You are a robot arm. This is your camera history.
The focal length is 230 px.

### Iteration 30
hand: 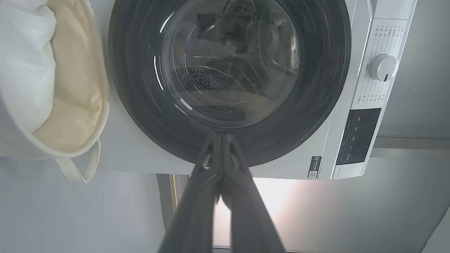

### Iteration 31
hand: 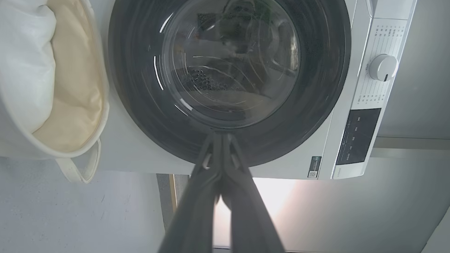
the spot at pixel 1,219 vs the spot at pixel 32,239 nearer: the spot at pixel 1,219
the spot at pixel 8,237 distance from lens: 51.3 centimeters
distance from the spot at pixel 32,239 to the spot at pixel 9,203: 13.7 centimeters
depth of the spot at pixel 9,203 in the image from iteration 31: 51.3 centimeters
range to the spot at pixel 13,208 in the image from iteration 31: 52.3 centimeters
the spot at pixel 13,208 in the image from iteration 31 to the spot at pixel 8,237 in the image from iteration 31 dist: 6.5 centimeters
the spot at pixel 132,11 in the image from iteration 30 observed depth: 41.3 centimeters
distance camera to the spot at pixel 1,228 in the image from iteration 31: 49.4 centimeters
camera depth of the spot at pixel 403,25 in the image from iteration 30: 40.9 centimeters
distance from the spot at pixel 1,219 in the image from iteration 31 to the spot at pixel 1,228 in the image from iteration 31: 2.0 centimeters
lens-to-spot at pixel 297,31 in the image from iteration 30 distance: 44.0 centimeters
